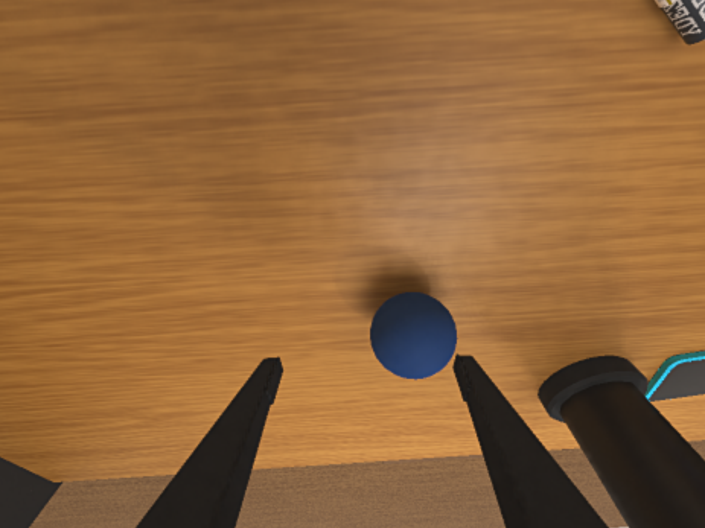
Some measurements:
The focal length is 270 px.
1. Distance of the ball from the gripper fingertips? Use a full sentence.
The Euclidean distance from the gripper fingertips to the ball is 1.8 in.
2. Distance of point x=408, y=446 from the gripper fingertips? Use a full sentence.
The Euclidean distance from the gripper fingertips to point x=408, y=446 is 11.6 in.
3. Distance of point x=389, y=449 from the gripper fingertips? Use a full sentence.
The Euclidean distance from the gripper fingertips to point x=389, y=449 is 11.7 in.
